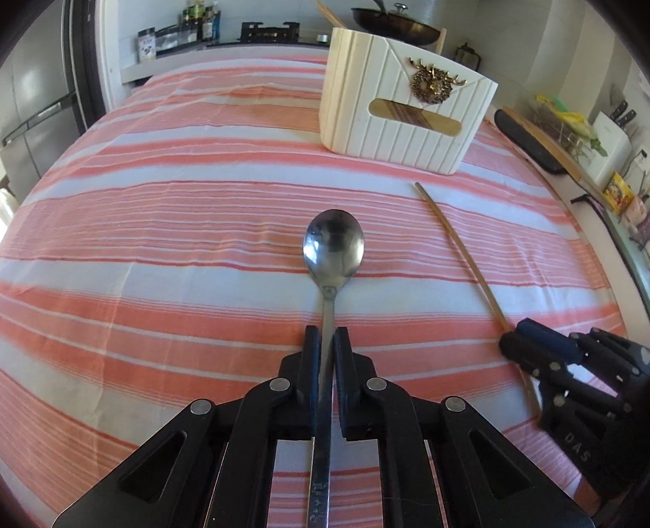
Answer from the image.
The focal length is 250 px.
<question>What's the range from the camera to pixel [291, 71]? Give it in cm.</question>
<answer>42.4</answer>
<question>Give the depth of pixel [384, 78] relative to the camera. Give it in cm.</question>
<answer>16.5</answer>
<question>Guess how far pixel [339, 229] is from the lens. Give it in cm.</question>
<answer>13.9</answer>
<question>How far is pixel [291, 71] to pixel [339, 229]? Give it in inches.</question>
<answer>19.3</answer>
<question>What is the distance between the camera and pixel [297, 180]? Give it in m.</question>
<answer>0.196</answer>
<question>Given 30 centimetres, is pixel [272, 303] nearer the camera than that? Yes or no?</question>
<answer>yes</answer>
